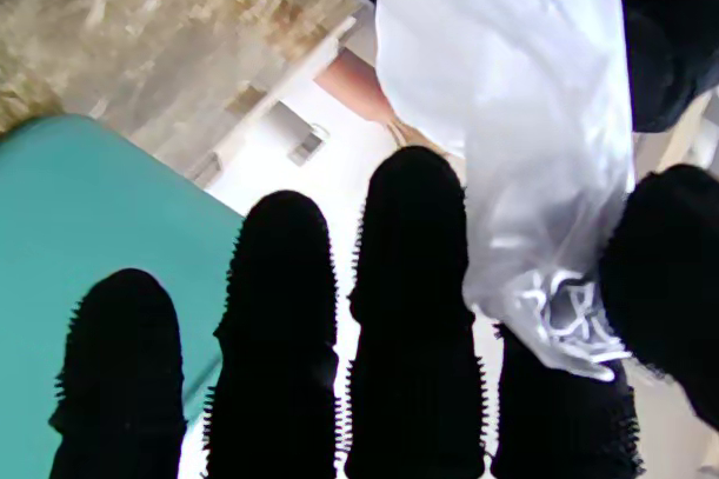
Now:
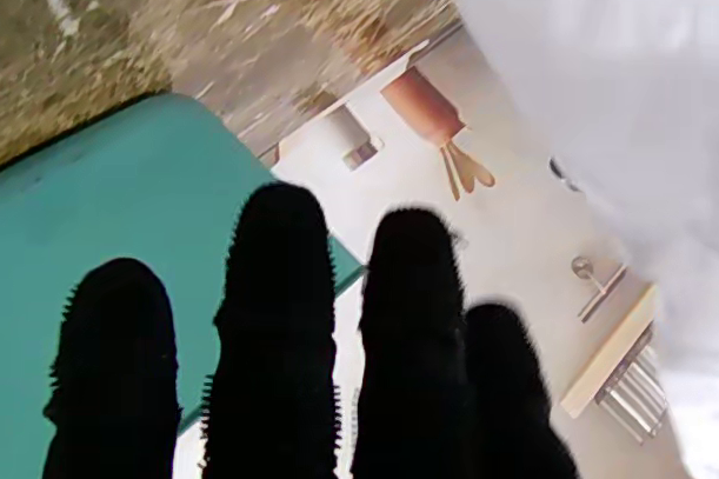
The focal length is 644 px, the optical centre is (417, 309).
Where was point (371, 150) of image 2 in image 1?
[316, 141]
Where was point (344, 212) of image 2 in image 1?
hidden
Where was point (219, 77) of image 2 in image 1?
[114, 88]
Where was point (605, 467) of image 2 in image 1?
hidden
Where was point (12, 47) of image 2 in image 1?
out of view
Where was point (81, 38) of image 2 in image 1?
out of view
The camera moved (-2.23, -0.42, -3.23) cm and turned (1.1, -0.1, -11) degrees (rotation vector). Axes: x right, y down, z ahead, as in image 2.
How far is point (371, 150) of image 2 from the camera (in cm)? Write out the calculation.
In image 1: (316, 141)
Lens distortion: small
With the camera's turn undone = (316, 141) rotated by (-1.1, 0.1, 11) degrees = (350, 138)
Parallax in x = 350 - 371 = -21 px
Pixels from centre = 350 - 417 = -67 px
Depth = (focal length · move right - pixels from centre · move ahead) / parallax = (644 · (-2.23) - (-67) · (-3.23)) / (-21) = (-1436.12 - 216.41) / (-21) = -1652.53 / (-21) = 78.7 cm
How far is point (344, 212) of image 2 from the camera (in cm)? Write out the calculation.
In image 1: hidden, so can't triangulate
Estimated depth ≈ 74.6 cm
